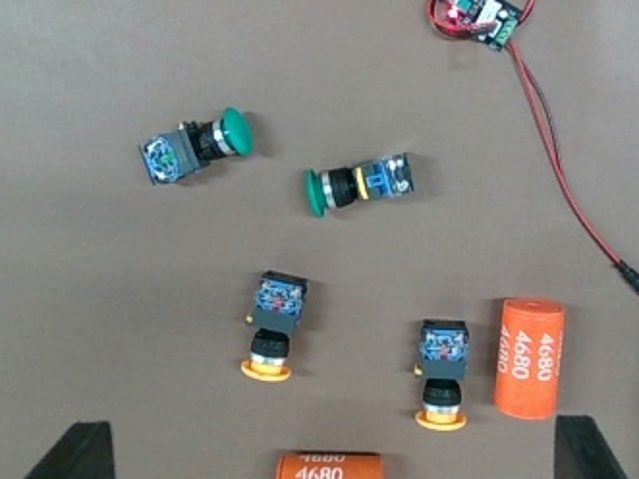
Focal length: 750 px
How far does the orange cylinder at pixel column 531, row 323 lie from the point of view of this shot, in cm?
54.3 centimeters
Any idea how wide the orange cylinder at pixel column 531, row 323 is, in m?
0.043 meters
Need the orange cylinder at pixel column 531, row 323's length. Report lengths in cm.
8.7 centimeters
